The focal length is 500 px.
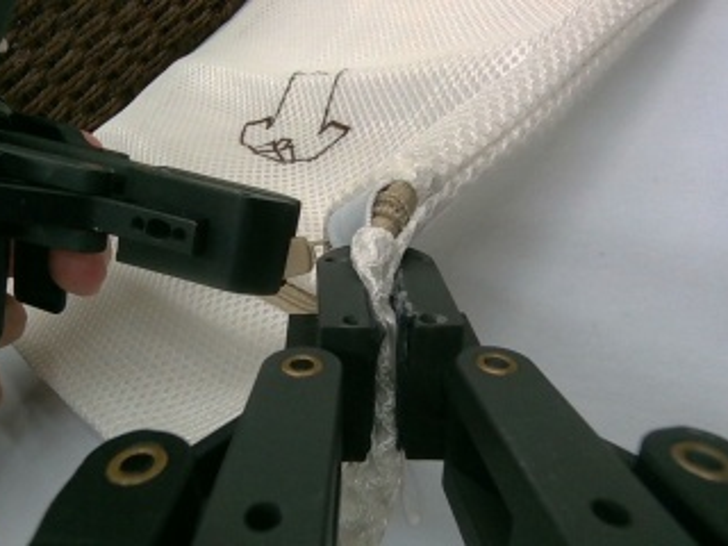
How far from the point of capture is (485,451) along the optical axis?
0.206ft

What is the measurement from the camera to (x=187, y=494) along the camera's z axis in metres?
0.05

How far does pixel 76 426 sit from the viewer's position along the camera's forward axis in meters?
0.18

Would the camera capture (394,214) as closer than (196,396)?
Yes

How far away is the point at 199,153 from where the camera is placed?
257 millimetres

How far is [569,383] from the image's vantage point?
0.13 m

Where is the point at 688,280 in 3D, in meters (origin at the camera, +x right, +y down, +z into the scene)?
(0.088, 0.002, 0.138)

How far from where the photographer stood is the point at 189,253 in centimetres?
11.3

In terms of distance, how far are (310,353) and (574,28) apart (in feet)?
0.58

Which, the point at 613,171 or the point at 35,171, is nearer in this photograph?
the point at 35,171

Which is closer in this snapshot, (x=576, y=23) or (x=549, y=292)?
(x=549, y=292)

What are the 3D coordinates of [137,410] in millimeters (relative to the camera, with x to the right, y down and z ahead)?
(-79, 48, 169)

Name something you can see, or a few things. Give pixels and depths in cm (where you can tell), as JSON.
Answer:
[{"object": "small pen drawing", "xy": [294, 126], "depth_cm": 24.1}, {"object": "mesh bag", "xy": [390, 210]}]

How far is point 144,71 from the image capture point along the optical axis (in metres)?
0.33

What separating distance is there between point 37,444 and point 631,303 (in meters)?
0.21

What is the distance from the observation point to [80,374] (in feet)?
0.61

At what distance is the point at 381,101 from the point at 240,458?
0.20 metres

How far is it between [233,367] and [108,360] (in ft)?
0.19
